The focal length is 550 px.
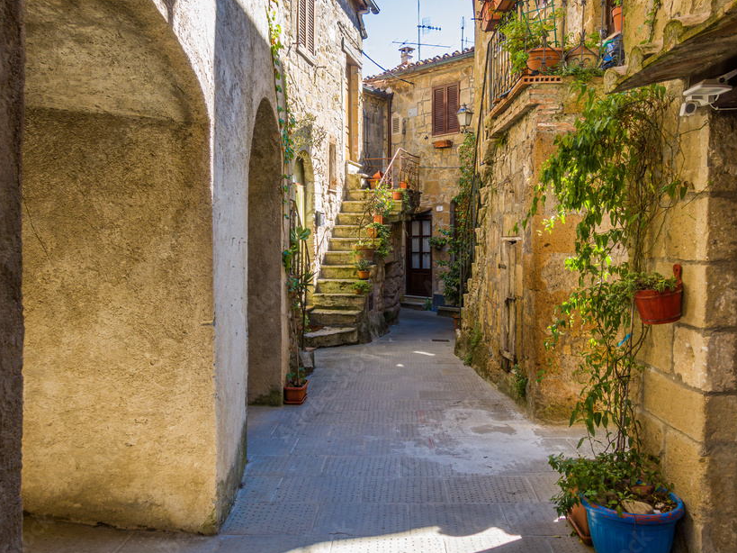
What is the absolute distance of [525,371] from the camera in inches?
218

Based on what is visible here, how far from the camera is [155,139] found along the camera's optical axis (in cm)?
306

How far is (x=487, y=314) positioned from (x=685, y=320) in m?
4.84

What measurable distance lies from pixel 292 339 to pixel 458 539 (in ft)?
11.5

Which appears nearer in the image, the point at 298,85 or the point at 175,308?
the point at 175,308

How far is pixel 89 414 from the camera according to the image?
10.6 ft

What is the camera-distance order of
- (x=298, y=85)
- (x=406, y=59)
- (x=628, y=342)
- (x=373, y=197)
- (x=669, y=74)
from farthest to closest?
(x=406, y=59) > (x=373, y=197) > (x=298, y=85) > (x=628, y=342) > (x=669, y=74)

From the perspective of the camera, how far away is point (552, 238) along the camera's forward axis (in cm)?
515

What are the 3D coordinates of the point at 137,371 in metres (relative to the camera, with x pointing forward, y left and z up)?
(3.19, 1.33, -0.55)

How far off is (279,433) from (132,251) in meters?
2.42

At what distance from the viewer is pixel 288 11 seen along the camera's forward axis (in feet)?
25.7

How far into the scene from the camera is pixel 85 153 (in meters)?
3.13

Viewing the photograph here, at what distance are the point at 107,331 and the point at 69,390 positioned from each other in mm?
424

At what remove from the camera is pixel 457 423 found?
516 centimetres

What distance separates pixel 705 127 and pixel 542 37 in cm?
325

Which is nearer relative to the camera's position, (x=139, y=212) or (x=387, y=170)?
(x=139, y=212)

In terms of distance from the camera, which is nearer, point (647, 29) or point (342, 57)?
point (647, 29)

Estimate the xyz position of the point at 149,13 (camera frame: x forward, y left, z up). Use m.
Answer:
(2.31, 0.92, 1.10)

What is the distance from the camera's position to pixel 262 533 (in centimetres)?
321

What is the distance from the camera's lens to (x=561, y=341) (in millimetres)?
5145

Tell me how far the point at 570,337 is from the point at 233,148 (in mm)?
3485

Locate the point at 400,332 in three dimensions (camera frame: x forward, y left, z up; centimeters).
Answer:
(1159, -69, -118)

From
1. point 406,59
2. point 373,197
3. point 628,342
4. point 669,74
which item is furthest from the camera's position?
point 406,59
